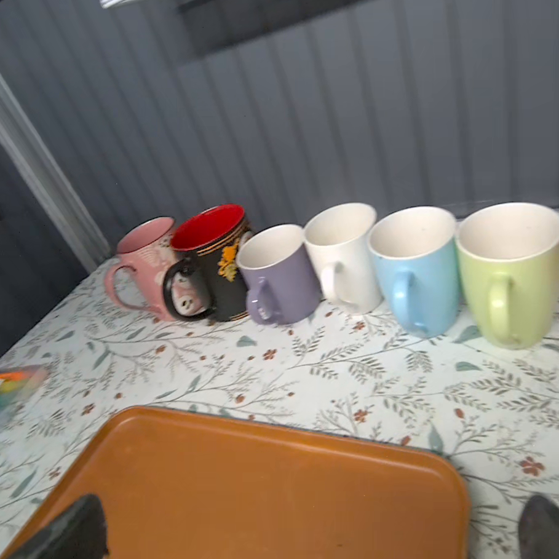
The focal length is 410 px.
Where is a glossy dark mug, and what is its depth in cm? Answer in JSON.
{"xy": [197, 249], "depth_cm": 49.3}
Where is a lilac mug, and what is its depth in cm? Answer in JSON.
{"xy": [275, 265], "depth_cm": 45.8}
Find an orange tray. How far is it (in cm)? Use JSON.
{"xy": [287, 542], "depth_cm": 30.6}
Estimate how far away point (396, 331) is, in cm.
44.4
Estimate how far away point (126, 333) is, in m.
0.61
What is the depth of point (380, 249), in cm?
41.4
